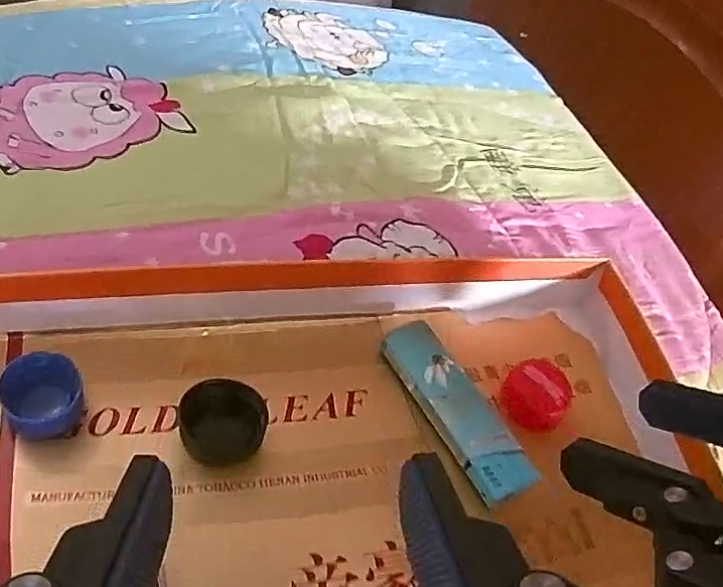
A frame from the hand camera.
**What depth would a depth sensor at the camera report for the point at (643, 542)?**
22.0 cm

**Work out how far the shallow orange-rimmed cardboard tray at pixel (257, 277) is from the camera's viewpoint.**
22.9 cm

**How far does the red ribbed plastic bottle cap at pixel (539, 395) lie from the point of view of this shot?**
24.2 cm

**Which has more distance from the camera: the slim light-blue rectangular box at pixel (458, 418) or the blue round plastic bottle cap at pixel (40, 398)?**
the slim light-blue rectangular box

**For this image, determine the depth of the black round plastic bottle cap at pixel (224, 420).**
20.3 cm

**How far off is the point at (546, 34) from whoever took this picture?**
81.7 cm

